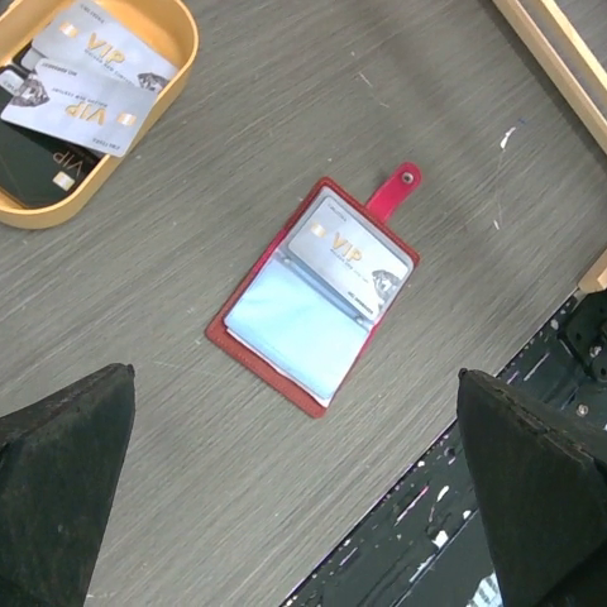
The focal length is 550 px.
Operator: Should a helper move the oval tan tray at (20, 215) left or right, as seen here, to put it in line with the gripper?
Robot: right
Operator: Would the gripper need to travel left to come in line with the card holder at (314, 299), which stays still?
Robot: Nope
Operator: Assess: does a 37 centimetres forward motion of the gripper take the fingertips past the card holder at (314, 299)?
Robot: Yep
